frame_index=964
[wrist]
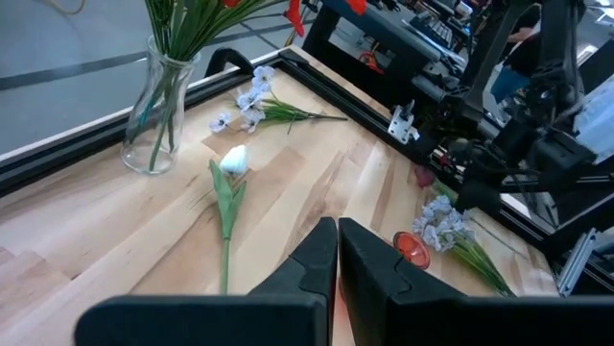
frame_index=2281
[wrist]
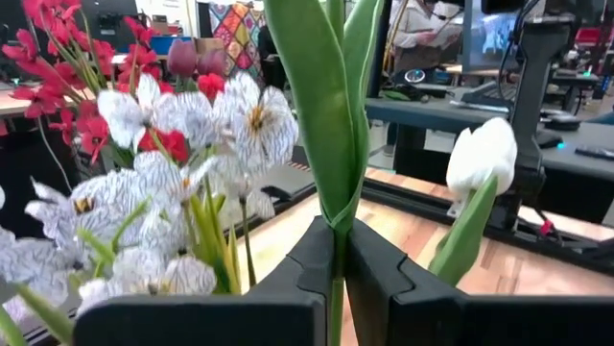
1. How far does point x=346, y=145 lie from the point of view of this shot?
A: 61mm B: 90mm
B: 90mm
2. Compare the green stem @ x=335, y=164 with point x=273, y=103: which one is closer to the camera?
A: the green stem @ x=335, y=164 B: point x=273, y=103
A: the green stem @ x=335, y=164
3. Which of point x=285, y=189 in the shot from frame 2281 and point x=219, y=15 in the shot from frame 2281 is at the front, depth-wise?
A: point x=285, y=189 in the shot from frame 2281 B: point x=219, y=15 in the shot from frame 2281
A: point x=285, y=189 in the shot from frame 2281
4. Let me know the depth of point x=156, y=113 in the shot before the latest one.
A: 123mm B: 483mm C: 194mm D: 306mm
D: 306mm
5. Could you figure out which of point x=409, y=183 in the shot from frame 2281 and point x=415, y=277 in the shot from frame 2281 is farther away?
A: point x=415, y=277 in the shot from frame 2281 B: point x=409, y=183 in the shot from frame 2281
B: point x=409, y=183 in the shot from frame 2281
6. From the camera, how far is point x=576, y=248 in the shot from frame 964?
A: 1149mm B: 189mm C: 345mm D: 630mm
D: 630mm
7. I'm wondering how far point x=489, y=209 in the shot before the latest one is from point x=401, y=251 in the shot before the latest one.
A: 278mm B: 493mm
A: 278mm
